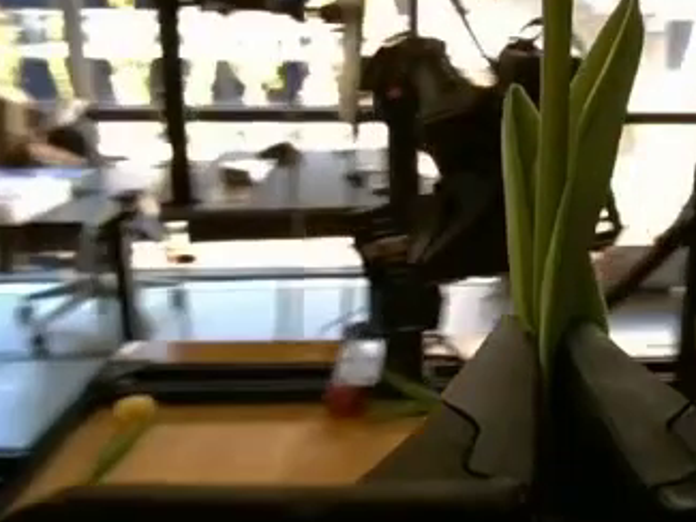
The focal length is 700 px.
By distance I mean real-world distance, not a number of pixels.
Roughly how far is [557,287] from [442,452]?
41mm

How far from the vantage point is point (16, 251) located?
2953mm

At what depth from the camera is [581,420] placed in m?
0.080

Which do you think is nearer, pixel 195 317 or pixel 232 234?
pixel 232 234

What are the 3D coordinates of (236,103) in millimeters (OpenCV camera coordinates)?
(-481, -704, 3206)

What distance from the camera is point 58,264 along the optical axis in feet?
9.792

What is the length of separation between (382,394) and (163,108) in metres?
0.639

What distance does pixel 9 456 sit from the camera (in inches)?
29.62

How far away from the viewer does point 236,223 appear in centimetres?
119.4

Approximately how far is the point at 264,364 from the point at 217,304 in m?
2.218

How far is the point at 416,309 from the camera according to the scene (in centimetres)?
83.9

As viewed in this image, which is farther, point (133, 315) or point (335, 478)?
point (133, 315)

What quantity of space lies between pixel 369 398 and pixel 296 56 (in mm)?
2549

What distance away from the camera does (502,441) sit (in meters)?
0.064

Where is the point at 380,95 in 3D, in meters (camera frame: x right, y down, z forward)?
(0.037, -0.184, 0.769)

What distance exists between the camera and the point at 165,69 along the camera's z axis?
1170mm

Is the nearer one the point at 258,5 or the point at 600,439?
the point at 600,439

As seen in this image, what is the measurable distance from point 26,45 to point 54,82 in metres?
0.179

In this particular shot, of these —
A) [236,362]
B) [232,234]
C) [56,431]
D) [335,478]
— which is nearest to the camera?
[335,478]

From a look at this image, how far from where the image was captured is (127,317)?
2.437 meters

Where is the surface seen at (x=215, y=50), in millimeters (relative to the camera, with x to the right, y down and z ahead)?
(-565, -924, 3146)

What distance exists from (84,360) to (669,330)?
7.951 ft

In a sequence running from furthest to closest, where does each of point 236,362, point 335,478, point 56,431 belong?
point 236,362, point 56,431, point 335,478
